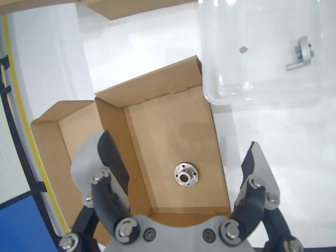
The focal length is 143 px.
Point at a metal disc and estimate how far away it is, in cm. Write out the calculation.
Position in the image: (186, 174)
Opposite edges: (186, 162), (186, 186)
Size in pixels = 186 − 162 = 24 px
Actual size ≈ 4.8 cm
Distance = focal length × actual size ÷ size in pixels = 143 × 4.8 ÷ 24 = 28.6 cm
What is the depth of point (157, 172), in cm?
33.9
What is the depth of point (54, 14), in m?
0.92
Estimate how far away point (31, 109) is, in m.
1.18
